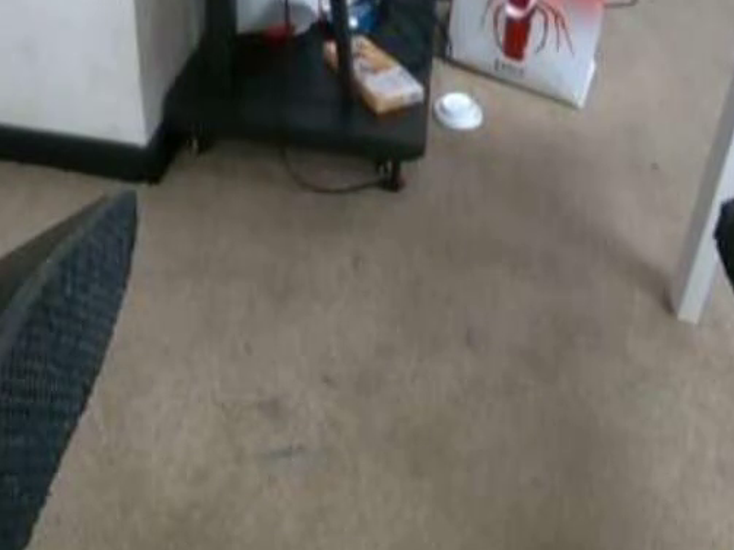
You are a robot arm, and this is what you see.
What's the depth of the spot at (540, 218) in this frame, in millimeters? Depth: 1122 millimeters.
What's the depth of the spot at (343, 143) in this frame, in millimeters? Depth: 1093 millimeters.
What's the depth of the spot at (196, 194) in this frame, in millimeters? Depth: 1088 millimeters.
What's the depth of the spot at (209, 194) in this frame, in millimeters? Depth: 1092 millimeters.
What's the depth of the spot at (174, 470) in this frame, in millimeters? Depth: 763 millimeters.
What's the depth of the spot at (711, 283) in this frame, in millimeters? Depth: 1033 millimeters.
